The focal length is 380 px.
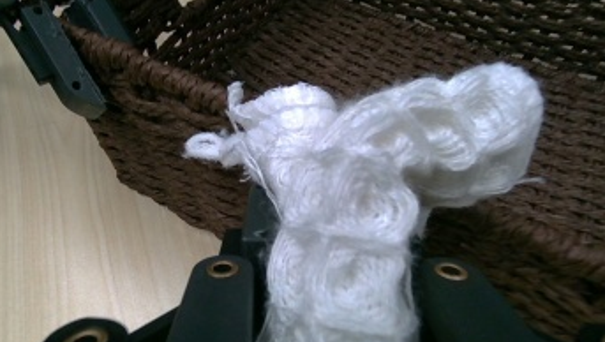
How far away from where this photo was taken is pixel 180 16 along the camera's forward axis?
241 millimetres

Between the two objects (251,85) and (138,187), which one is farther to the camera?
(251,85)

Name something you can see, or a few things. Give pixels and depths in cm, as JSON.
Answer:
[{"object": "white cloth", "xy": [362, 207], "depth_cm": 7.1}]

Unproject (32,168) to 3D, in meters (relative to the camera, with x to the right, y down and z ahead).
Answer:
(-0.183, -0.002, 0.247)

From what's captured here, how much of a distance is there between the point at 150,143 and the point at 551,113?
27.1cm

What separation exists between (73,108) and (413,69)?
0.25m

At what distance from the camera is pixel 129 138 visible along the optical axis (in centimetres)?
17.9

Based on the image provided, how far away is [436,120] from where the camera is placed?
7.1 cm

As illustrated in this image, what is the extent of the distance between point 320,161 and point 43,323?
198mm

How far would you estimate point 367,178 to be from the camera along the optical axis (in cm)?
7.1

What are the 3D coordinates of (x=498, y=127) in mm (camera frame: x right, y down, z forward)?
(35, -8, 71)

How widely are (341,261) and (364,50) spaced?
28.1 centimetres

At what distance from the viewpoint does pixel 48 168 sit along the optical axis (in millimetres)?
247

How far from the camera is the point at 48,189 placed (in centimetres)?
23.7

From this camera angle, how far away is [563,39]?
0.984ft

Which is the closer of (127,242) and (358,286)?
(358,286)

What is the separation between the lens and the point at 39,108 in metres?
0.28
